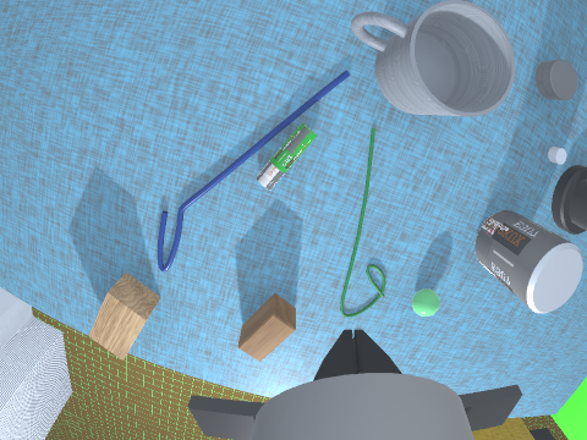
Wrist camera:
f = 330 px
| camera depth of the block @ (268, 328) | 30.8 cm |
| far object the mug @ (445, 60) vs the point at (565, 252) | The mug @ (445, 60) |
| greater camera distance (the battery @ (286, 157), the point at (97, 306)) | The point at (97, 306) |
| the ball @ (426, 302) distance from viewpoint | 31.6 cm |
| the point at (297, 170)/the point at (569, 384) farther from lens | The point at (569, 384) |
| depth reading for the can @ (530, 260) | 22.8 cm |
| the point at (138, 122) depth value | 28.7 cm |
